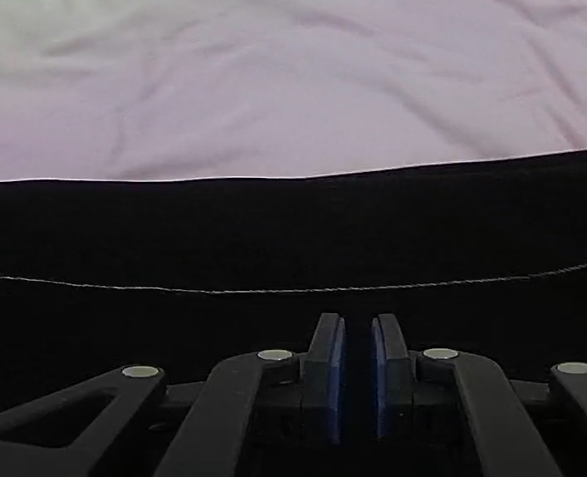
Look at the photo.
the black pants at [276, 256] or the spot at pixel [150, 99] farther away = the spot at pixel [150, 99]
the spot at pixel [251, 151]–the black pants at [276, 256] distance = 0.08 metres
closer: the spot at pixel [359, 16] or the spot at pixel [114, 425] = the spot at pixel [114, 425]
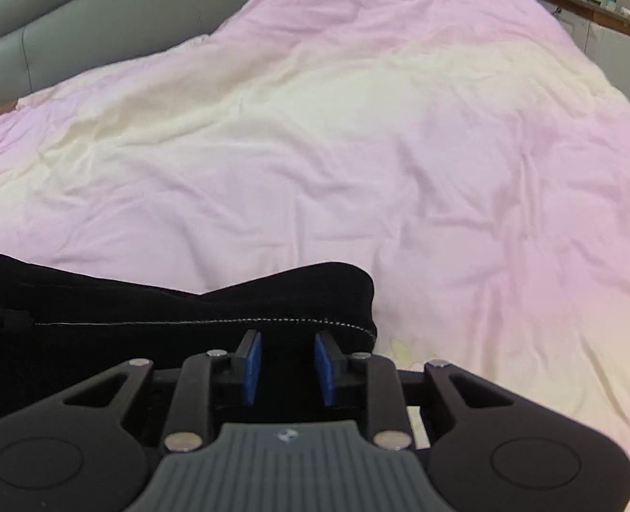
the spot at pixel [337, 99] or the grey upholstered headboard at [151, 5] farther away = the grey upholstered headboard at [151, 5]
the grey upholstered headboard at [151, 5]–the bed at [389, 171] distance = 0.93 metres
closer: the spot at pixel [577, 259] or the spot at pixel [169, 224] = the spot at pixel [577, 259]
